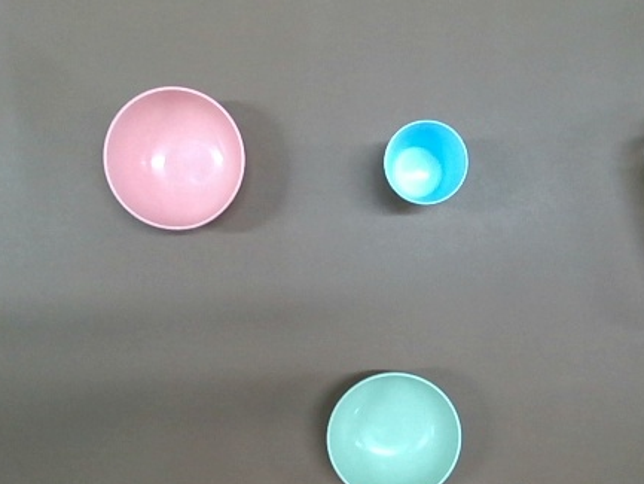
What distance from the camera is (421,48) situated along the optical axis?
603 mm

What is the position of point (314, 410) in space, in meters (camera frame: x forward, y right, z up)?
(0.612, -0.008, -0.182)

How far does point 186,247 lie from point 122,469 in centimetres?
25.2

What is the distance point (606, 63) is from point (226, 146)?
1.314 ft

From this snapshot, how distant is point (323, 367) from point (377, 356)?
0.192ft

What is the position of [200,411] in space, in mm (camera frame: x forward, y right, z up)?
(619, -131, -183)

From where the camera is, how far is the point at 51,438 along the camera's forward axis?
2.066 feet

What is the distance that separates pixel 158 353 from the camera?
2.040ft

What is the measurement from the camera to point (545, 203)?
595 millimetres

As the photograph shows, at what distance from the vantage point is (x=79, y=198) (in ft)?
2.06

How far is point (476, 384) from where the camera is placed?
601 mm

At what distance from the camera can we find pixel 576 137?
1.944 ft

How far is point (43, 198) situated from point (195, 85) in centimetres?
19.8

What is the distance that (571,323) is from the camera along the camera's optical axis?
23.35 inches

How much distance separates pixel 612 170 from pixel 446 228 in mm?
185

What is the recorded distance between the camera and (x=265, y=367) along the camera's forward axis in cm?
61.5

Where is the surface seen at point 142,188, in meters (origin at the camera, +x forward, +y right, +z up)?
(0.598, -0.179, 0.053)

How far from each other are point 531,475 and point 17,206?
622mm
